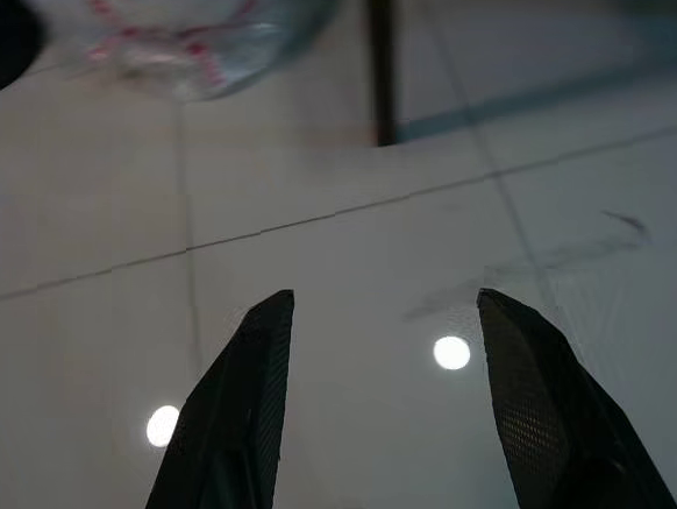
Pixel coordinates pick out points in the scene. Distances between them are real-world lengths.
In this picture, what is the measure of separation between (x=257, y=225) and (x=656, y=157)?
70.7 cm

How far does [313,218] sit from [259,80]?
342 millimetres

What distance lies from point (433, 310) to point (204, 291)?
15.16 inches

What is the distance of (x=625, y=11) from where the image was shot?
940 mm

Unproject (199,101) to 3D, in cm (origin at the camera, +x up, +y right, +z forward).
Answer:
(31.4, -28.5, 97.2)

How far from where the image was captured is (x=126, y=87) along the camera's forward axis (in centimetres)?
101.5

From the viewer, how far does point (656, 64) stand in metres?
0.891

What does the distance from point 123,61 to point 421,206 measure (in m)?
0.670

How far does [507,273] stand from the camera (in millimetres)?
751

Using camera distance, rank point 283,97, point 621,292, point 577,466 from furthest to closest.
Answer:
point 283,97 > point 621,292 > point 577,466

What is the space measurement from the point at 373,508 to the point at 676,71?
927 millimetres

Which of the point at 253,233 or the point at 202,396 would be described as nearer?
the point at 202,396

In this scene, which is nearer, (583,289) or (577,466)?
(577,466)

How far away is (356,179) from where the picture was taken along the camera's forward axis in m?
0.863

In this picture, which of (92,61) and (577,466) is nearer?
(577,466)

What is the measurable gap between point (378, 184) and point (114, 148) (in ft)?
1.775

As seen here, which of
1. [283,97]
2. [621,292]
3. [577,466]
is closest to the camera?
[577,466]

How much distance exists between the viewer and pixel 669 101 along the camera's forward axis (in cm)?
86.4

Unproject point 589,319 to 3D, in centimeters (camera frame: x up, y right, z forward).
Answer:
(-9.6, 37.0, 70.3)

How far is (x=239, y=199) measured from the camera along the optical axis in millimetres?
875

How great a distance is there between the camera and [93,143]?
966mm

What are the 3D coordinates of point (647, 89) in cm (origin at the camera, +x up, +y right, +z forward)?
(30.7, 57.3, 87.6)

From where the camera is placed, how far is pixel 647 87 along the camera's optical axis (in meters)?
0.877
